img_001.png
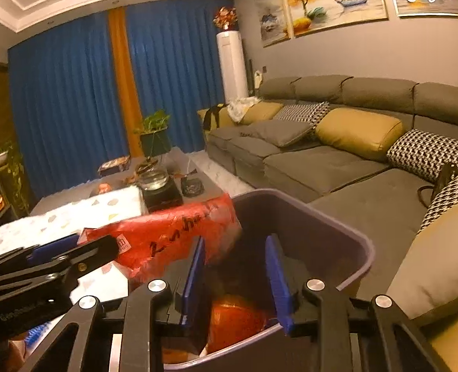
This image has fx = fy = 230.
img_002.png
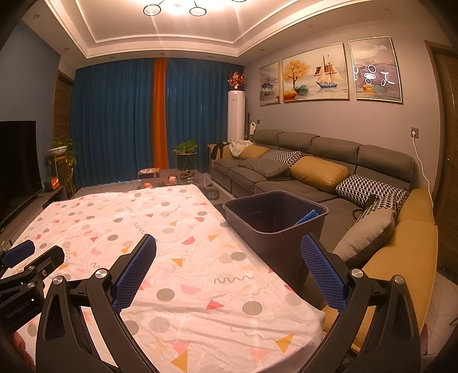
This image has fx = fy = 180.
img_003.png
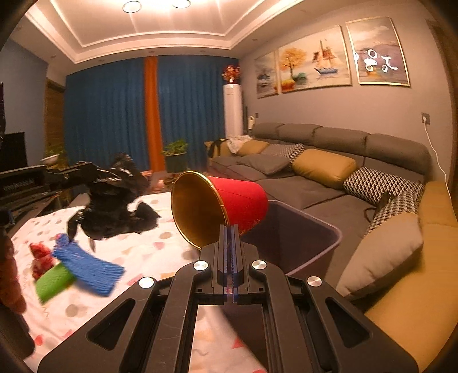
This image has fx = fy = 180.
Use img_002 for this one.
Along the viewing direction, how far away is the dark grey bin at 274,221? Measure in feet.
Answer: 2.0 ft
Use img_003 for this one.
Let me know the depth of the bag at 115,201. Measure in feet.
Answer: 0.5 ft
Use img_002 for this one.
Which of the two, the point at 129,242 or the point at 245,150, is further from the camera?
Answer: the point at 245,150
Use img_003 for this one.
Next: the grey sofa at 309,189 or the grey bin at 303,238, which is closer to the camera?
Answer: the grey bin
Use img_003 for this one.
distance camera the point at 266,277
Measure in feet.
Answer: 0.2 ft
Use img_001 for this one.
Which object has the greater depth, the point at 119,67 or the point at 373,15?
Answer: the point at 119,67
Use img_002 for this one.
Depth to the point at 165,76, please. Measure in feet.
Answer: 9.0 ft
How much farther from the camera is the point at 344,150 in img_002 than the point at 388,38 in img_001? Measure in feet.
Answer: 1.3 ft
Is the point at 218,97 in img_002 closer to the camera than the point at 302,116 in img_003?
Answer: no
